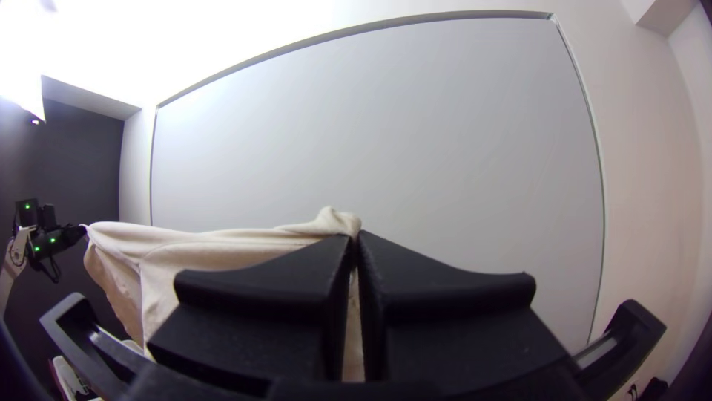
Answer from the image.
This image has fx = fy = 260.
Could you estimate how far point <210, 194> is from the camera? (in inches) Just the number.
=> 33.3
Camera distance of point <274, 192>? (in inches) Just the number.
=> 30.1
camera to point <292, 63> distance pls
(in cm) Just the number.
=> 80.0
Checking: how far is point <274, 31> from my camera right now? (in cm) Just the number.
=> 84.9
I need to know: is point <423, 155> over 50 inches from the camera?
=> no
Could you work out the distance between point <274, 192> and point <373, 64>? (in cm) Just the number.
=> 49.6
